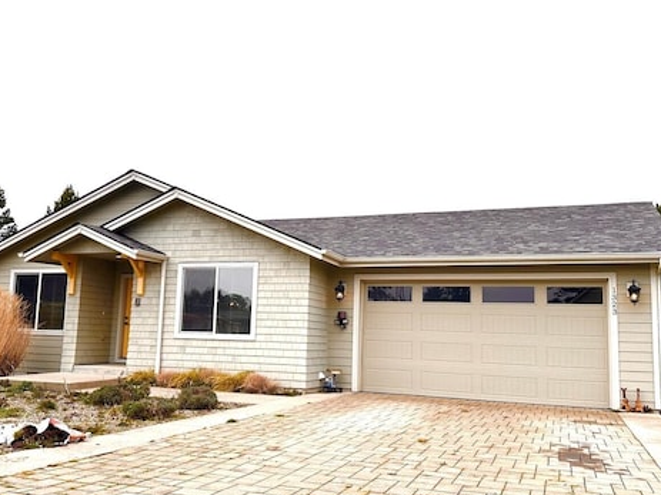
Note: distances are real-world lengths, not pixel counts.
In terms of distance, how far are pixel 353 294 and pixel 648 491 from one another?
7917 millimetres

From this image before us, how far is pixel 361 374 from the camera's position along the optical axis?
477 inches

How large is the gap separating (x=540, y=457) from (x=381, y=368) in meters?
6.07

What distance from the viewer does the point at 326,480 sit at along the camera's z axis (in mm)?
4743

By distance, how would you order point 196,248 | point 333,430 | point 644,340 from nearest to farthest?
point 333,430 → point 644,340 → point 196,248

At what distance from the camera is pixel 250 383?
11077 mm

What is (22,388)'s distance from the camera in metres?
10.2

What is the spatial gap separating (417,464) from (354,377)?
6.58 metres

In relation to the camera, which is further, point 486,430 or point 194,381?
point 194,381

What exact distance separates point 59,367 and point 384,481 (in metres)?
11.1

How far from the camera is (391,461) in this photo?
18.2ft

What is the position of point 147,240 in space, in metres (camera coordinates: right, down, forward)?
(-3.99, -0.15, 12.71)

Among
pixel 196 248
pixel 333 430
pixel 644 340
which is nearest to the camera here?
pixel 333 430

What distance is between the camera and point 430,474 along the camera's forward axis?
5051 millimetres

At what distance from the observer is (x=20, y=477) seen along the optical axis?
14.7 feet

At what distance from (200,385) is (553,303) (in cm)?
673

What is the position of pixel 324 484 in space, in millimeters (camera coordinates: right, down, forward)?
(-46, 1876, 4606)

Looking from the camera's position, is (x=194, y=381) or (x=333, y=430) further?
(x=194, y=381)

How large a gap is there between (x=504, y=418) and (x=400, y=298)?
380 cm

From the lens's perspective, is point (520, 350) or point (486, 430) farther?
point (520, 350)

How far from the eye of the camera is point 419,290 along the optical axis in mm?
12006

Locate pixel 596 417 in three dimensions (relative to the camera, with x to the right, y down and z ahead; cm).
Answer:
(423, 272, 947)

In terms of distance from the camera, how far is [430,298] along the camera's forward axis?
1189cm
